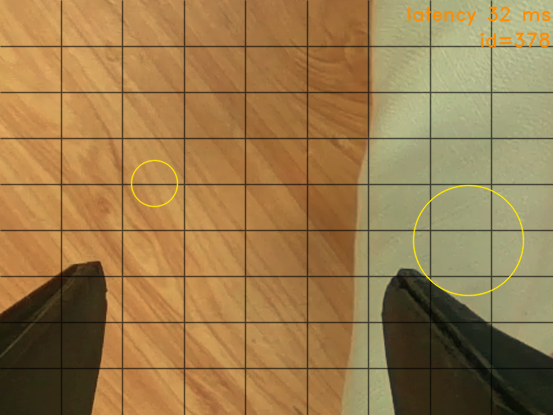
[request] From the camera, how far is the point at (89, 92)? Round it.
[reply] Roughly 23 cm.
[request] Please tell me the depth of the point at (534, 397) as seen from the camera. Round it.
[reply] About 8 cm.
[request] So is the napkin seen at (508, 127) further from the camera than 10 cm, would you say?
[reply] yes
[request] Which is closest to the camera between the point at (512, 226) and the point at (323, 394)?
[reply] Looks like the point at (512, 226).
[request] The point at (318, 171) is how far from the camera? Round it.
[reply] The depth is 23 cm.
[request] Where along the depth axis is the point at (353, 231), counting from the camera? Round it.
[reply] That's 23 cm.
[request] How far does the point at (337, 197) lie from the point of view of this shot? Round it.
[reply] Roughly 23 cm.
